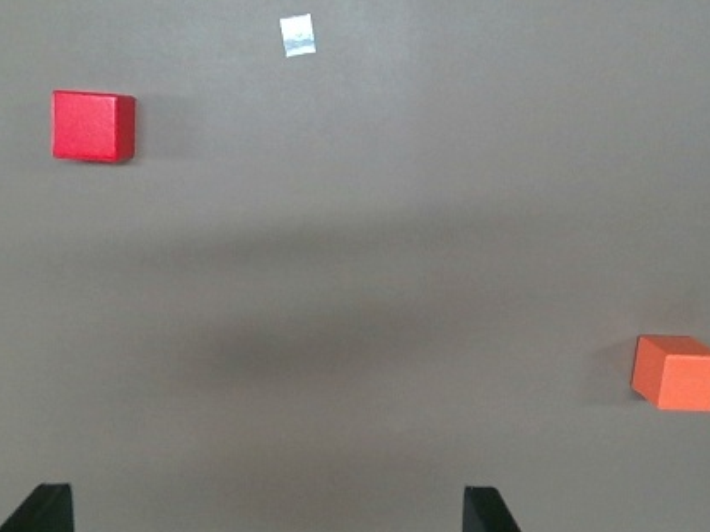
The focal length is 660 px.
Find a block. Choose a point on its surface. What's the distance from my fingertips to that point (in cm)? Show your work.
Where the fingertips would meet: pixel (271, 501), depth ≈ 16.4 cm
Block: pixel (676, 370), depth ≈ 53.6 cm
Ahead = object depth - fingertip depth = 53.6 - 16.4 = 37.2 cm
Right of the fingertips ≈ 30.7 cm
Down from the fingertips ≈ 3.5 cm
Distance = √(ahead² + right² + down²) = √(37.2² + 30.7² + 3.5²) = 48.4 cm
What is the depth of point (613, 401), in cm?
59.1
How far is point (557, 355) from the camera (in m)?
0.581
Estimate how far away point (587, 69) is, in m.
0.532
